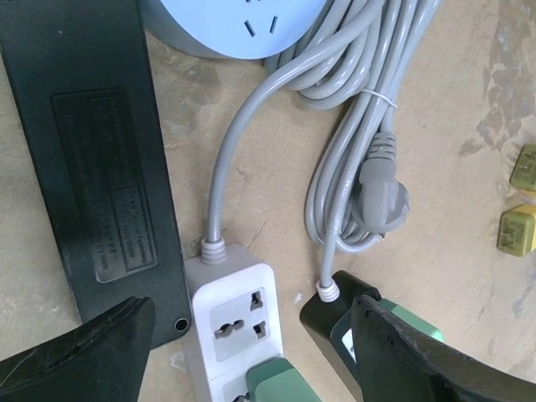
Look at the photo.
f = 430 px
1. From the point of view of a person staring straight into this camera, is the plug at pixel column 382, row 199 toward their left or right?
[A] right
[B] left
[B] left
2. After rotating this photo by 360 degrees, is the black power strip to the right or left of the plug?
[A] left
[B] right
[A] left
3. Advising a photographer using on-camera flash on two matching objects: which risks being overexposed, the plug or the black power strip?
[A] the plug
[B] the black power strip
[B] the black power strip
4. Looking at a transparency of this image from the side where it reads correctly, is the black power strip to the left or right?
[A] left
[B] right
[A] left
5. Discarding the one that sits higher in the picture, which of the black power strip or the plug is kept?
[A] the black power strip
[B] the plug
[B] the plug
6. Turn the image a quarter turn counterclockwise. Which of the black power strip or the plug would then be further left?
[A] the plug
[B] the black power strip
[B] the black power strip
